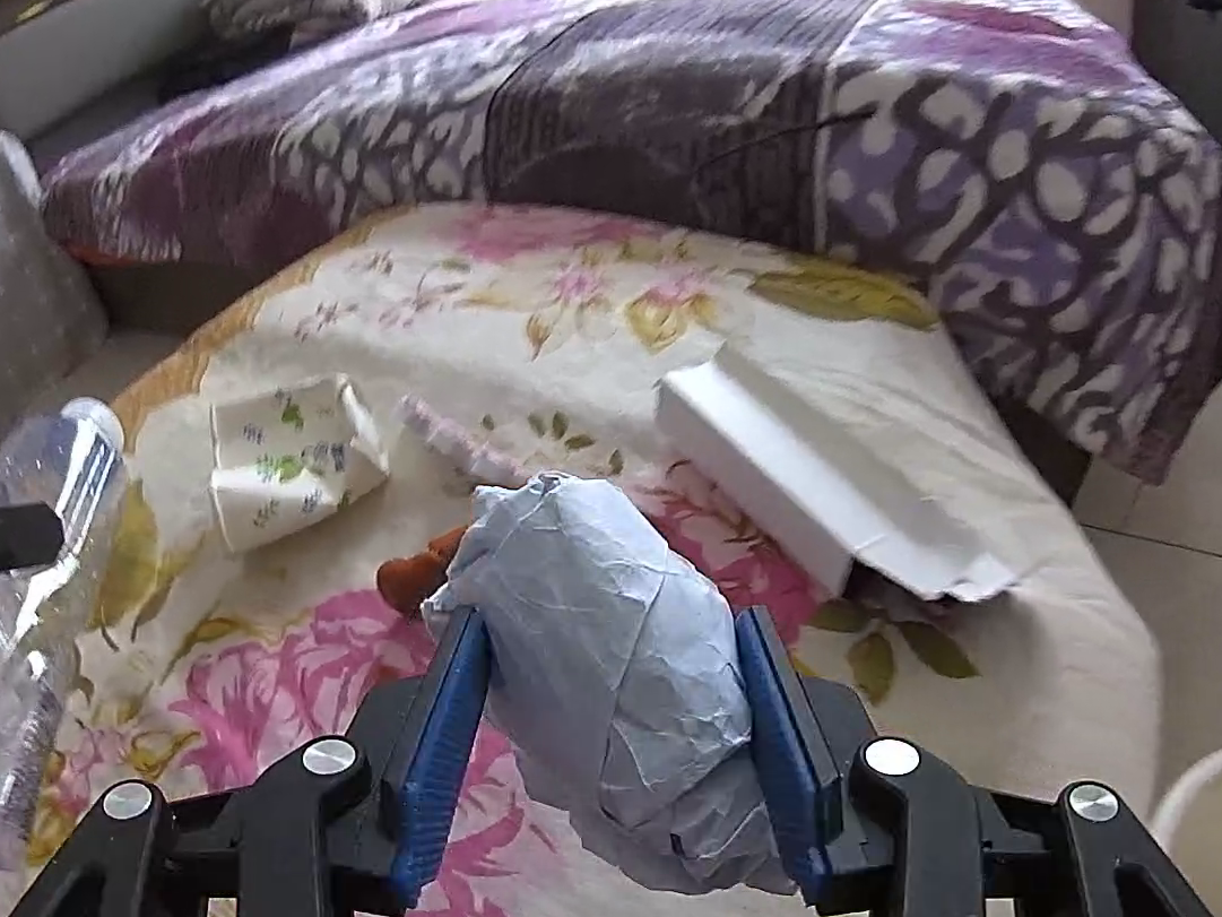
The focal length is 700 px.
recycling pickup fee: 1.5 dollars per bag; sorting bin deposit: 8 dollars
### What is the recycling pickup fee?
1.5 dollars per bag

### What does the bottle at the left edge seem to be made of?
Clear plastic

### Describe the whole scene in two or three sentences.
A black gripper holds a crumpled, pale wad above a surface covered with a floral cloth. Around it lie a crushed paper cup, an open white carton and a clear bottle. A purple patterned cover is spread over something behind them.

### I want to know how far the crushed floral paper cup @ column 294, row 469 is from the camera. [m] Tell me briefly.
It's about 0.287m away.

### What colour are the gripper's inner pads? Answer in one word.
Blue

